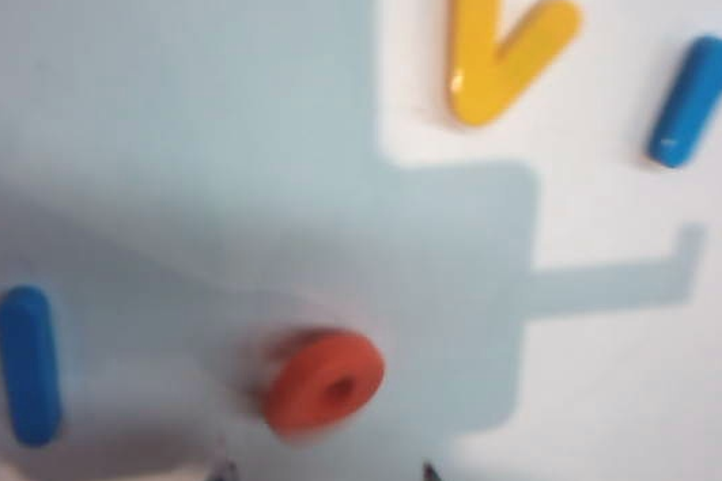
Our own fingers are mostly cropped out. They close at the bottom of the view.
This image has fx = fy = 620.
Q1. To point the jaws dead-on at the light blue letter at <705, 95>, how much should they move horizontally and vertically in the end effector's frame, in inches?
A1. 2.6 inches to the right and 1.8 inches up.

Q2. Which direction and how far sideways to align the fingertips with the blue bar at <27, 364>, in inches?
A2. 2.2 inches to the left.

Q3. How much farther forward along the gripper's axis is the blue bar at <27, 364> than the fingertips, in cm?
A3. 2.1 centimetres.

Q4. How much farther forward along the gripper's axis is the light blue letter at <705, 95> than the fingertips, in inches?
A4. 1.9 inches.

